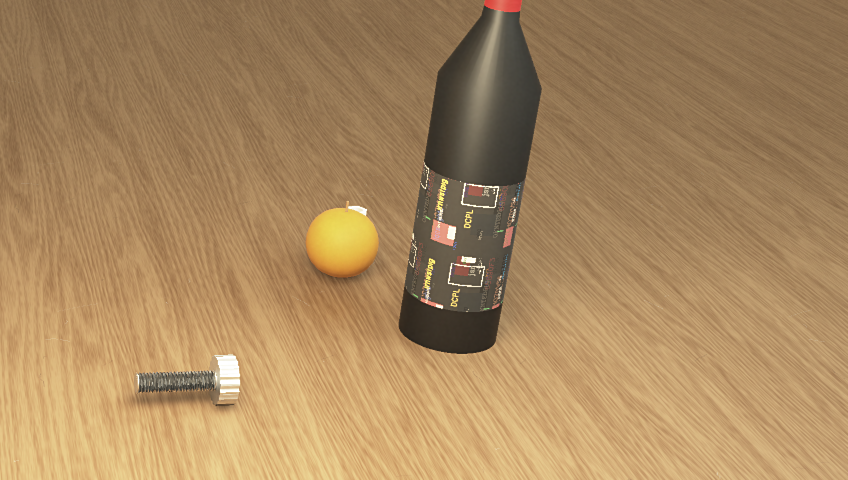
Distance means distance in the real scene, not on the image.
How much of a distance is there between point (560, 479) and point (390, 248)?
439 mm

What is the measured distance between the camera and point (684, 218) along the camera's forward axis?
1.71m

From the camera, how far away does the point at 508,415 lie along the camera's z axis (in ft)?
3.89

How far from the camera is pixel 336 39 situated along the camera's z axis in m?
2.25

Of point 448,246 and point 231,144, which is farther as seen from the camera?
point 231,144

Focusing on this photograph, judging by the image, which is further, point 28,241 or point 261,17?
point 261,17

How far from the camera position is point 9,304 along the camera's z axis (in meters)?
1.24

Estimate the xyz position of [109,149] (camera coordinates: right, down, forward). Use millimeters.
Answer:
(-347, -100, 1633)

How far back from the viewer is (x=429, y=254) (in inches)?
49.38

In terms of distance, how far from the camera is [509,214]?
1246mm

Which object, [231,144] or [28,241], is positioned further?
[231,144]

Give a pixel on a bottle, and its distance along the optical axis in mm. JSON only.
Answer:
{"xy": [471, 186], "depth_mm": 1221}

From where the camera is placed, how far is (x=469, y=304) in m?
1.26

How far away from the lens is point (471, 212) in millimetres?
1229

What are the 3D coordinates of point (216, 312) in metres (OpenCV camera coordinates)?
(-0.180, 0.063, 1.283)

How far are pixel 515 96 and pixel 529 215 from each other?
449mm

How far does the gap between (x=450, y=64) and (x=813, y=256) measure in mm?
620

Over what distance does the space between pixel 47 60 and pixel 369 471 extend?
103.8 cm
